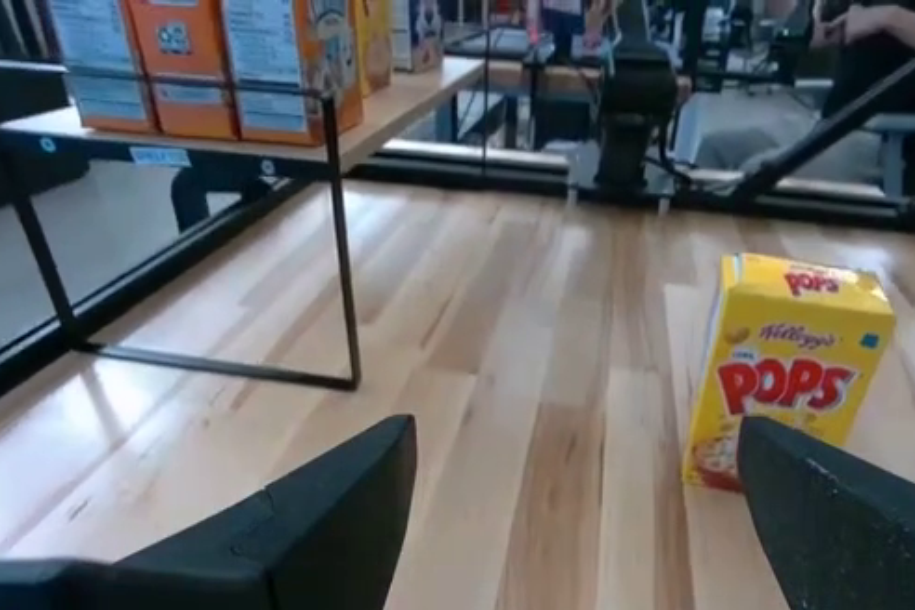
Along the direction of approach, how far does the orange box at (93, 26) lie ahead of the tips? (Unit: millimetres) Still 241 mm.
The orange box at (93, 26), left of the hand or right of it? Left, that's it.
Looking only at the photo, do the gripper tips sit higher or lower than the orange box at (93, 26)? In the photo, the gripper tips appear lower than the orange box at (93, 26).
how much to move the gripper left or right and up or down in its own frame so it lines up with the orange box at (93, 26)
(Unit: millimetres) It's 233 mm left and 102 mm up in the gripper's frame.
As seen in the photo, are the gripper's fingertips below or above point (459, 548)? In the photo, the gripper's fingertips are above point (459, 548).
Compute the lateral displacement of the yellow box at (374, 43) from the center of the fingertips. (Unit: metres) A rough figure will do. About 0.13 m left, I think.
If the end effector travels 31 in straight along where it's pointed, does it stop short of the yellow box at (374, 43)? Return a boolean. false
